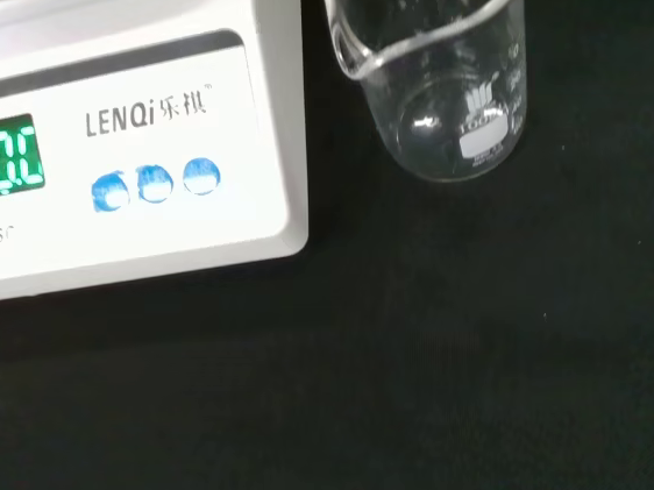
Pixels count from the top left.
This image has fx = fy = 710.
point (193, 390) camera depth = 23.5 cm
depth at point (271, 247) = 22.7 cm
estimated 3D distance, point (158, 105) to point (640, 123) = 15.5 cm
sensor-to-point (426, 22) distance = 21.9 cm
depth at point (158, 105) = 22.8 cm
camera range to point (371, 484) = 20.8 cm
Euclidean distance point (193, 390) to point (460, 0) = 14.9 cm
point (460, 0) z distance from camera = 21.4 cm
